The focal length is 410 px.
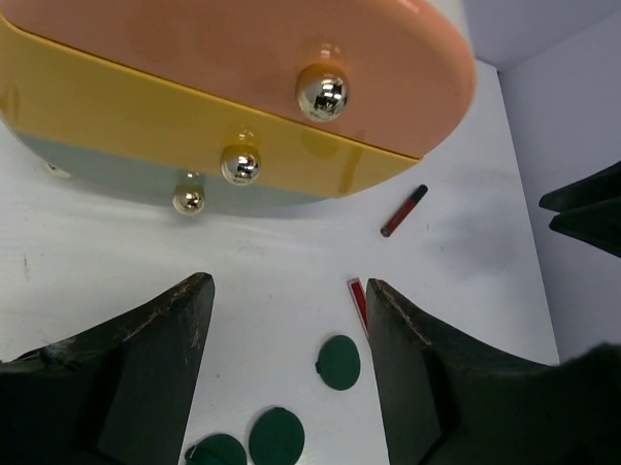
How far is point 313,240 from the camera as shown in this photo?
41.6cm

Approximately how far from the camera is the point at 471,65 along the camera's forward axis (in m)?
0.174

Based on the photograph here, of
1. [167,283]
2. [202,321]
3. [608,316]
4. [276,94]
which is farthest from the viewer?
[608,316]

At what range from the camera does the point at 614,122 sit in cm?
64.4

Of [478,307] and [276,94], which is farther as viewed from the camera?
[478,307]

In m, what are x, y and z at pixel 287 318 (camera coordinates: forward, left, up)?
(0.379, 0.022, -0.080)

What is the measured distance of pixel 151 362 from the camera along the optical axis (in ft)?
0.313

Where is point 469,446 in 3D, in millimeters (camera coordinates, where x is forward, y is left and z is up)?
(63, -25, -34)

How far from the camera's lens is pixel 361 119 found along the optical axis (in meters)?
0.202

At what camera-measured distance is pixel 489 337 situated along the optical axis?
56.8cm

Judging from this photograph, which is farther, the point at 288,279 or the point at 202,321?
the point at 288,279

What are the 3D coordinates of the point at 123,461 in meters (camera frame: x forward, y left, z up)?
(0.082, 0.039, -0.048)

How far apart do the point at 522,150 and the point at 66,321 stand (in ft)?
2.526

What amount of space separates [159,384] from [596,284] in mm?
757

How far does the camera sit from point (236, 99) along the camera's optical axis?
179 millimetres

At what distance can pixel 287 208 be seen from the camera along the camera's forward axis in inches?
15.93

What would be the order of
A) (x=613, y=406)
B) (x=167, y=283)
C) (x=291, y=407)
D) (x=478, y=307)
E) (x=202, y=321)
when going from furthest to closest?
1. (x=478, y=307)
2. (x=291, y=407)
3. (x=167, y=283)
4. (x=202, y=321)
5. (x=613, y=406)

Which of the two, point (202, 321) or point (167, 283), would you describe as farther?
point (167, 283)

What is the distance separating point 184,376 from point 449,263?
0.481m

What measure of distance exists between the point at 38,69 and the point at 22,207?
16.1 cm

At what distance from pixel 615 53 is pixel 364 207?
0.515 m

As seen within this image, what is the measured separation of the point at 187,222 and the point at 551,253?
645mm

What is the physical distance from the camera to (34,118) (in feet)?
0.580
